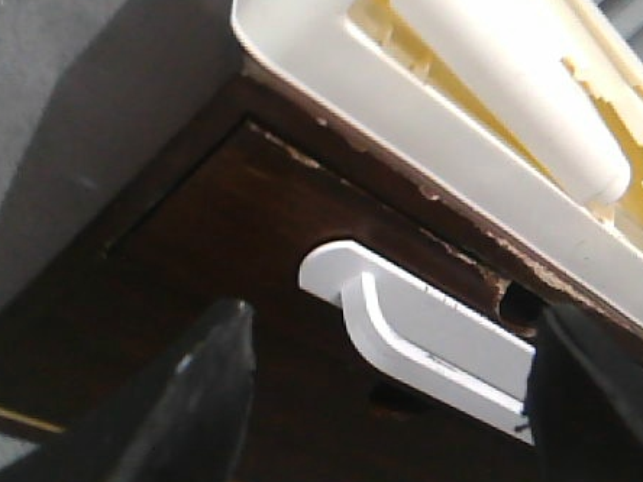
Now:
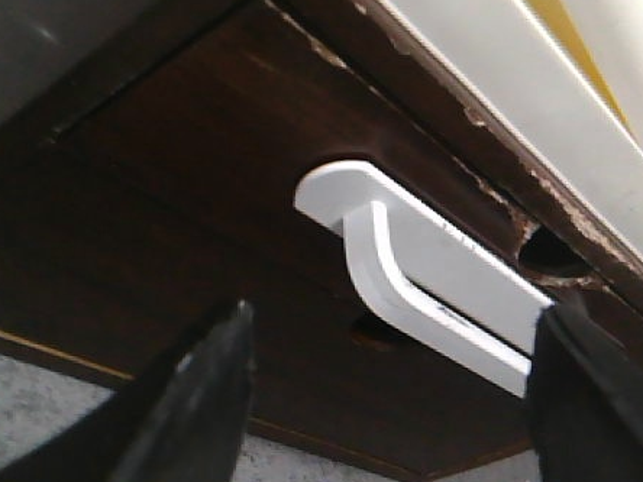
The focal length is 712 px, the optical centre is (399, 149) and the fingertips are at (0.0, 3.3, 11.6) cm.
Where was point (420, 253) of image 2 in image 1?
[409, 314]
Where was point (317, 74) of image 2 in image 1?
[299, 175]
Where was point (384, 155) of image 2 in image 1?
[364, 234]
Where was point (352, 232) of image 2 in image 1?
[348, 301]
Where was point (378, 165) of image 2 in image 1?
[361, 243]
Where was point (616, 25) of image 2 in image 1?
[523, 108]
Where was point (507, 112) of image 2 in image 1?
[457, 186]
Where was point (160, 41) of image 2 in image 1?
[178, 166]
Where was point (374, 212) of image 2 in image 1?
[363, 281]
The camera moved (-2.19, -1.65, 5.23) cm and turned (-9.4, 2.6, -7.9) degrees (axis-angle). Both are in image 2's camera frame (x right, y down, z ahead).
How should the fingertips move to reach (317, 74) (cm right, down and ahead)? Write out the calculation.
Same point in image 1: (299, 175)
Lens distortion: small
Corrected for the turn = (299, 175) rotated by (9.4, -2.6, 7.9) degrees = (270, 41)
Parallax in x = 270 - 317 = -47 px
Pixels from centre = 270 - 399 = -129 px
Depth = (focal length * move right - pixels from centre * move ahead) / parallax = (712 * (-2.19) - (-129) * 5.23) / (-47) = (-1559.28 - (-674.67)) / (-47) = -884.61 / (-47) = 18.8 cm
Right of the camera = (x - centre x) * depth / focal length = (317 - 399) * 18.8 / 712 = -2.2 cm
Down from the camera = (y - centre y) * depth / focal length = (74 - 149) * 18.8 / 712 = -2.0 cm
Offset = (right, down, depth) - fingertips = (-2.2, -2.0, 18.8) - (0.0, 3.3, 11.6) = (-2.2, -5.3, 7.2) cm
Would the fingertips close on that exact spot? no
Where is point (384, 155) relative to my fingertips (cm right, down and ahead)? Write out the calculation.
Same point in image 1: (364, 234)
Lens distortion: small
Corrected for the turn = (364, 234) rotated by (9.4, -2.6, 7.9) degrees = (329, 109)
Parallax in x = 329 - 384 = -55 px
Pixels from centre = 329 - 399 = -70 px
Depth = (focal length * move right - pixels from centre * move ahead) / parallax = (712 * (-2.19) - (-70) * 5.23) / (-55) = (-1559.28 - (-366.1)) / (-55) = -1193.18 / (-55) = 21.7 cm
Right of the camera = (x - centre x) * depth / focal length = (384 - 399) * 21.7 / 712 = -0.5 cm
Down from the camera = (y - centre y) * depth / focal length = (155 - 149) * 21.7 / 712 = 0.2 cm
Offset = (right, down, depth) - fingertips = (-0.5, 0.2, 21.7) - (0.0, 3.3, 11.6) = (-0.5, -3.1, 10.1) cm
Would the fingertips close on that exact spot? no
